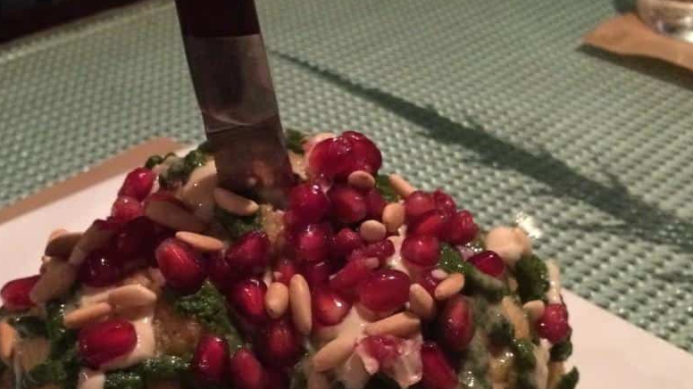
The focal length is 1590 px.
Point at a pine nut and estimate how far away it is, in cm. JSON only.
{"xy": [301, 304], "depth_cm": 29.8}
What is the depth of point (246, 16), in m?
0.297
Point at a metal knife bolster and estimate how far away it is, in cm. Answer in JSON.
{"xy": [241, 113], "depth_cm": 31.2}
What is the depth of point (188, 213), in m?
0.316
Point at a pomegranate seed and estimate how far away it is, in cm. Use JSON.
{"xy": [105, 341], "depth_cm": 29.9}
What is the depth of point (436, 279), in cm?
30.6
